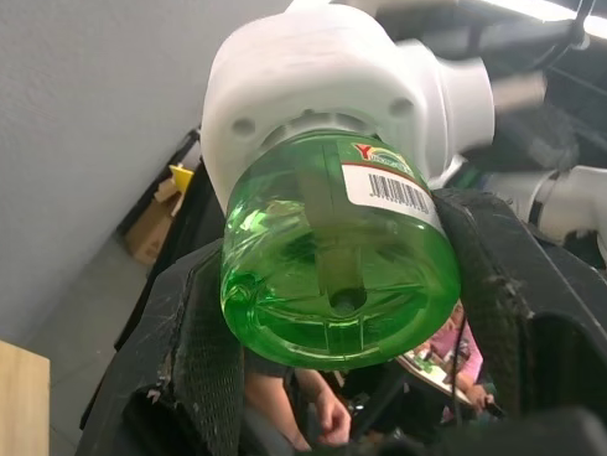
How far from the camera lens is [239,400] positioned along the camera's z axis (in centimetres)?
9.0

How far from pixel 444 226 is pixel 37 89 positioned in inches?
23.98

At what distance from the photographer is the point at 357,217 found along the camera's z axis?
7.6 centimetres

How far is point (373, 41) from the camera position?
0.110 m

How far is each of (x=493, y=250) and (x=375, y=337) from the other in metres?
0.032

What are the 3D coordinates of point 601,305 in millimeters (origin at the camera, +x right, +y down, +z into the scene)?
(39, 10, 65)

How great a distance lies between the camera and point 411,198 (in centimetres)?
8.2

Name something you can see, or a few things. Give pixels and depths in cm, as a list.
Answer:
- barcode label [393, 186]: 8.2 cm

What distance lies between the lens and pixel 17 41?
0.510 meters

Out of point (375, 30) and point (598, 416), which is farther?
point (375, 30)

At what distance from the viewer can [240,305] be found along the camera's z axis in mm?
82

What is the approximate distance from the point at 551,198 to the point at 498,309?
25.8 cm

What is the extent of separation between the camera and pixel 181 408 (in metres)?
0.065

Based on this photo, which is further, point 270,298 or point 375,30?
point 375,30

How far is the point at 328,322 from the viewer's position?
0.091 metres

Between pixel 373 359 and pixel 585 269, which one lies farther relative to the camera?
pixel 373 359

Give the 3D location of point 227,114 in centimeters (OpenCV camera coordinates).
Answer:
(-1.6, -2.4, 10.3)

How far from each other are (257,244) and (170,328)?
1.8 centimetres
